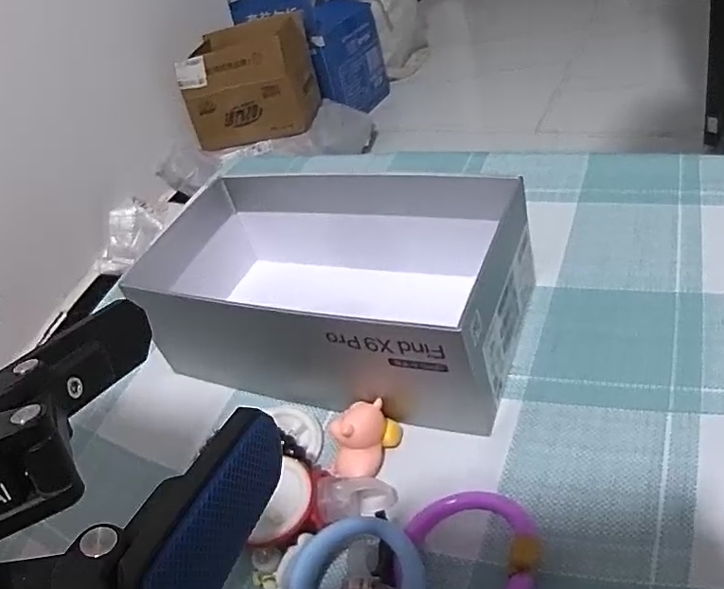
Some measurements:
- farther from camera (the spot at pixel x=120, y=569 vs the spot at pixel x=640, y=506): the spot at pixel x=640, y=506
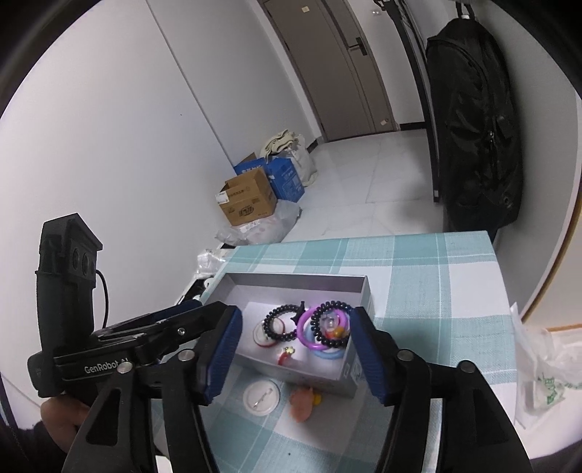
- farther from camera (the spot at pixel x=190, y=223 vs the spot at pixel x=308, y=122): the spot at pixel x=308, y=122
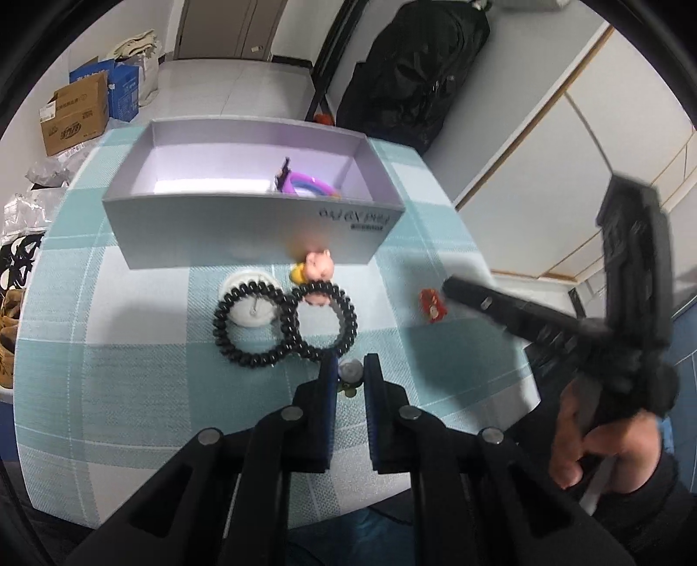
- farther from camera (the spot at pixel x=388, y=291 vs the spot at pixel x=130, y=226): the spot at pixel x=388, y=291
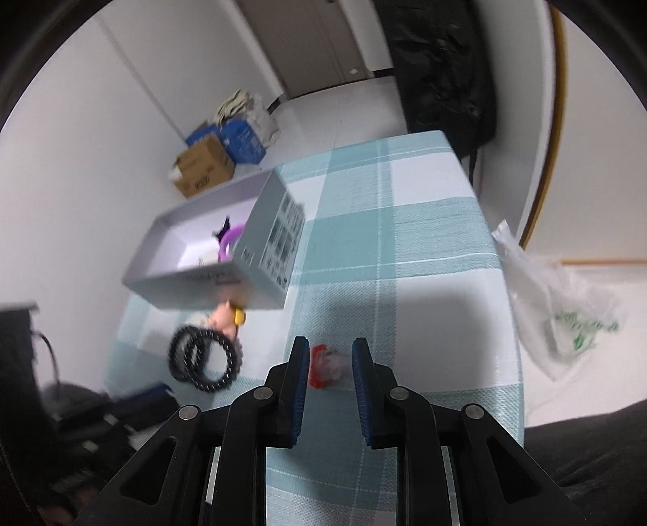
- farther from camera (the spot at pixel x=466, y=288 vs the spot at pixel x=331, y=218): the spot at pixel x=331, y=218
